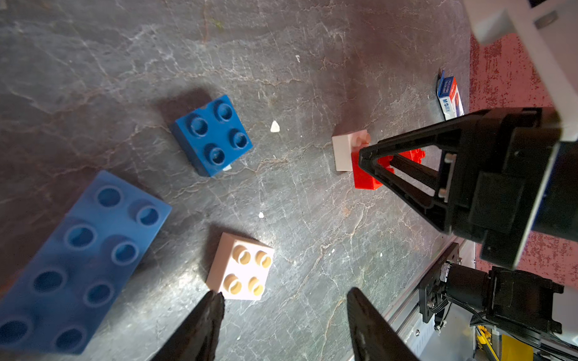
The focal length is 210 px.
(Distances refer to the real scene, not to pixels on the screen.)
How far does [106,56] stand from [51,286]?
93mm

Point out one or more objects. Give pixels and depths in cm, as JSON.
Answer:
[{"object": "long blue brick", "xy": [72, 263], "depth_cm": 7.7}, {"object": "small blue brick", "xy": [212, 134], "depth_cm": 11.2}]

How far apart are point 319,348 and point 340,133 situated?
0.647 ft

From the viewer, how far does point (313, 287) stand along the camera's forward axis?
0.197 metres

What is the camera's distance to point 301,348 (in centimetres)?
19.0

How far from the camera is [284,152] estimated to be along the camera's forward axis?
16.9 cm

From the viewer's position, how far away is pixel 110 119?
99mm

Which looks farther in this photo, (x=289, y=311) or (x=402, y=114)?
(x=402, y=114)

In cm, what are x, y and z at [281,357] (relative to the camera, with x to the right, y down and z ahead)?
(-0.7, 13.7, 17.4)

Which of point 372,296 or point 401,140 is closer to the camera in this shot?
point 401,140

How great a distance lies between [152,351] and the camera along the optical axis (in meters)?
0.114

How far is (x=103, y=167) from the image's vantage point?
0.322 ft

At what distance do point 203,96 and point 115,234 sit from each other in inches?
3.24

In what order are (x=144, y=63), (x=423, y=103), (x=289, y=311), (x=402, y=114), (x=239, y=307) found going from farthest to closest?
(x=423, y=103), (x=402, y=114), (x=289, y=311), (x=239, y=307), (x=144, y=63)

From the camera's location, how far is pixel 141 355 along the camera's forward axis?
11.1 cm

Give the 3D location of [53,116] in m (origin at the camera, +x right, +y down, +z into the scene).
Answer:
(-0.100, -0.026, 0.087)

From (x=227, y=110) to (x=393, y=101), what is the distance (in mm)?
247

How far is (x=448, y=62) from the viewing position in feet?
1.376
